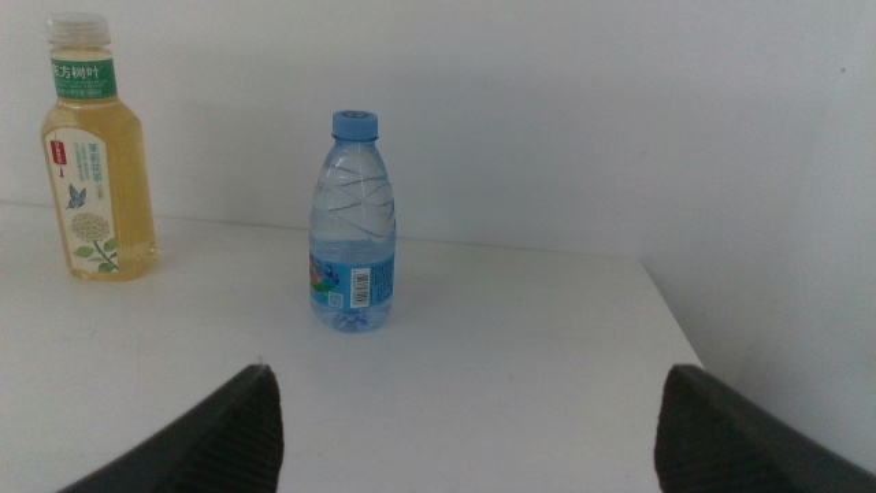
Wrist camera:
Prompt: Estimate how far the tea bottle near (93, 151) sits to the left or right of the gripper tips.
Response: Left 0.265 m.

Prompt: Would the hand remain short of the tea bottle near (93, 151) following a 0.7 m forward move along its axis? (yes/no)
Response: No.

